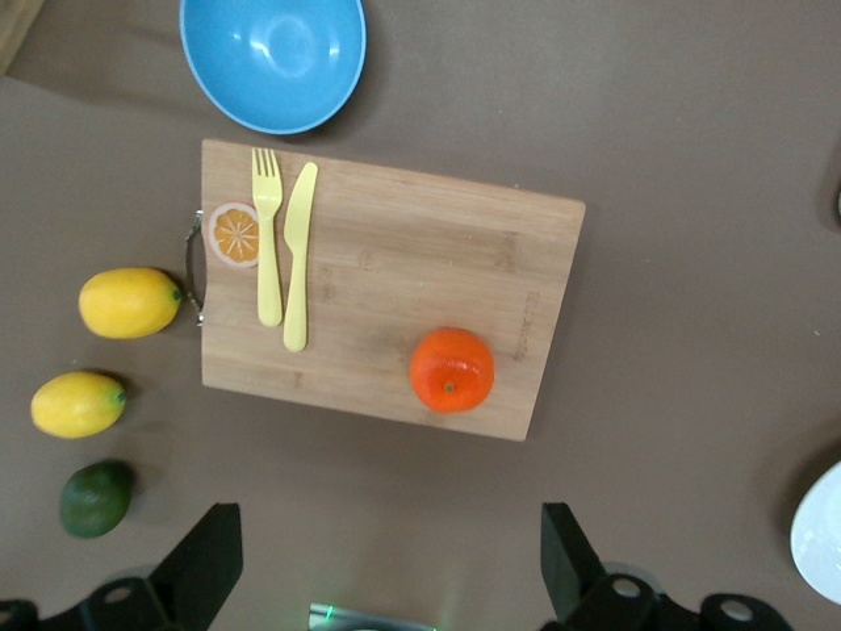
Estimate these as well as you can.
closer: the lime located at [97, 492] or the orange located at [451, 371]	The orange
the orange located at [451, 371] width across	7 centimetres
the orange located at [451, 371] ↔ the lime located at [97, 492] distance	40 centimetres
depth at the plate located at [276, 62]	41 centimetres
